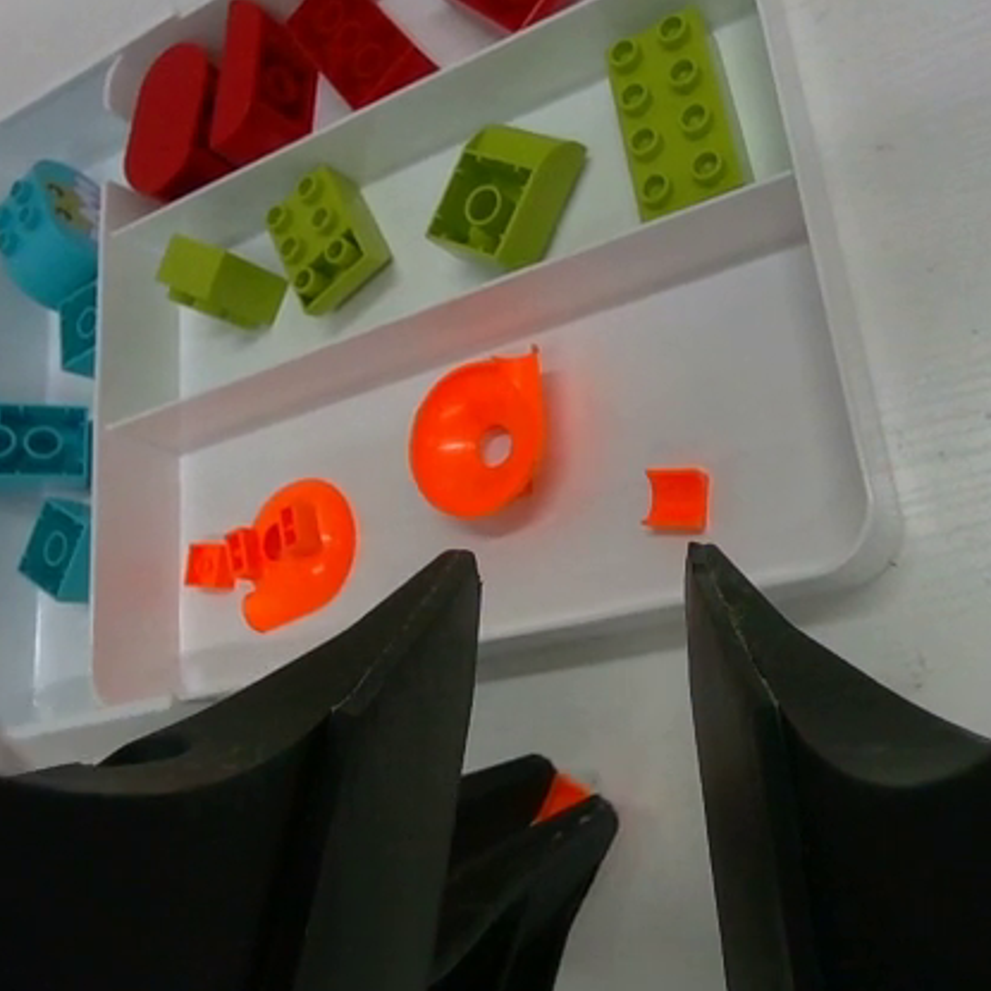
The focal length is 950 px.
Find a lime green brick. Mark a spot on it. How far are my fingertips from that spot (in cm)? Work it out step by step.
Where the fingertips would meet: at (580, 568), depth ≈ 14.9 cm
Lime green brick: at (681, 134), depth ≈ 27.0 cm
Forward = object depth − fingertip depth = 27.0 − 14.9 = 12.1 cm
Right of the fingertips ≈ 2.5 cm
Down from the fingertips ≈ -10.8 cm
Distance = √(forward² + right² + down²) = √(12.1² + 2.5² + (-10.8)²) = 16.4 cm
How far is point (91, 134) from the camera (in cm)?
41.3
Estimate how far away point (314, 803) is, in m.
0.069
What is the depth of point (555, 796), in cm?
24.0
